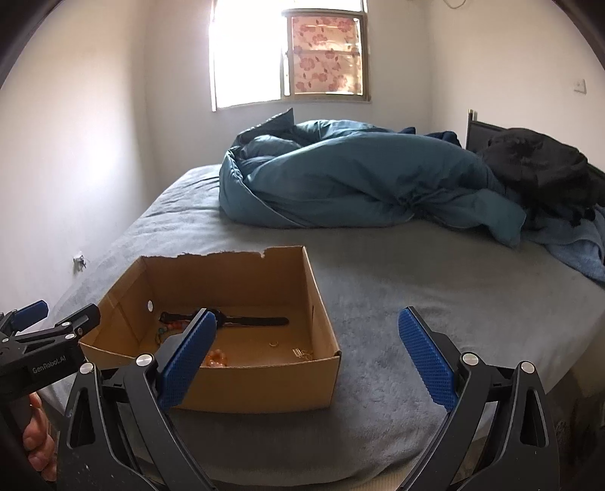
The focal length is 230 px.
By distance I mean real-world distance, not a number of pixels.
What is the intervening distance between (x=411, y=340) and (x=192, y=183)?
1.221 m

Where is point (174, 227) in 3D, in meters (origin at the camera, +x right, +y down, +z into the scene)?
(-0.451, -0.069, 0.685)

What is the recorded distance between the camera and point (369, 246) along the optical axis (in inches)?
23.28

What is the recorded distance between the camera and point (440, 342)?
3.11 inches

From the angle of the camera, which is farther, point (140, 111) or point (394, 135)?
point (140, 111)

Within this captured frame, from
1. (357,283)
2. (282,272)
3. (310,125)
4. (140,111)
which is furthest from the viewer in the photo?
(140,111)

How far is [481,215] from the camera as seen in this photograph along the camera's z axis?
591 millimetres

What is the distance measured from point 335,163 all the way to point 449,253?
1.316 feet

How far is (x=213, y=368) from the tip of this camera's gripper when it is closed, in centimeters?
10.9

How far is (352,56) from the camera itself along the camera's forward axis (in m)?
1.546

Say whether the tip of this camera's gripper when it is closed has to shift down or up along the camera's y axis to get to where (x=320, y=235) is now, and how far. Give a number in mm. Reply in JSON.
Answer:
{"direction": "up", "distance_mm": 74}

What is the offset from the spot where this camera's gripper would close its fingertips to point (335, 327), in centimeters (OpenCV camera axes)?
(4.2, 9.0, 22.7)

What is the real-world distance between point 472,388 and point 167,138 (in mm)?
2400

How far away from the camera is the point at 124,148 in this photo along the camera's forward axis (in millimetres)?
1311

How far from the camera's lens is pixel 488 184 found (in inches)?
25.63

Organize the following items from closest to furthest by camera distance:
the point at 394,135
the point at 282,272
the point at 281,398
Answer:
the point at 281,398 → the point at 282,272 → the point at 394,135

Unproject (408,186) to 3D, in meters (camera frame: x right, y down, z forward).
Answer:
(0.314, -0.195, 0.670)

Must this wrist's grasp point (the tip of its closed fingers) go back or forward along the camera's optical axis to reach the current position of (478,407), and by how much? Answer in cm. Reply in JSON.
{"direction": "back", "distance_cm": 8.6}

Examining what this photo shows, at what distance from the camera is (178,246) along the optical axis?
0.580m

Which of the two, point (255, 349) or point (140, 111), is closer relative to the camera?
point (255, 349)

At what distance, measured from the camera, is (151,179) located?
176.4cm

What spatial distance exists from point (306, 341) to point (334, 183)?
45.8 centimetres

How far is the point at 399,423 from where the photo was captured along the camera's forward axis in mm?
194

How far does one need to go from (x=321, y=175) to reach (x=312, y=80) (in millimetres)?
1653

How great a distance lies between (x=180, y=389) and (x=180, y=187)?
120.1cm

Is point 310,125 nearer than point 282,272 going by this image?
No

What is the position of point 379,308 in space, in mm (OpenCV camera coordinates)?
(124, 106, 392)
